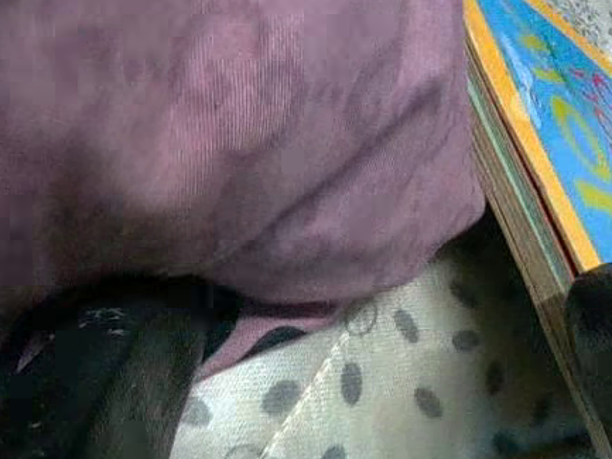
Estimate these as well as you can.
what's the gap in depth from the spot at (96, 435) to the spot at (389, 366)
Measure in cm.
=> ~6.0 centimeters
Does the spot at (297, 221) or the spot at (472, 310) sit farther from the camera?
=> The spot at (472, 310)
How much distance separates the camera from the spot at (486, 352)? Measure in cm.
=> ~13.6 centimeters
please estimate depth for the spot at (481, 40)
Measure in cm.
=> ~14.2 centimeters
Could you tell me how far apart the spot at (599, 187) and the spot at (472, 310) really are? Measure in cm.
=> ~4.9 centimeters
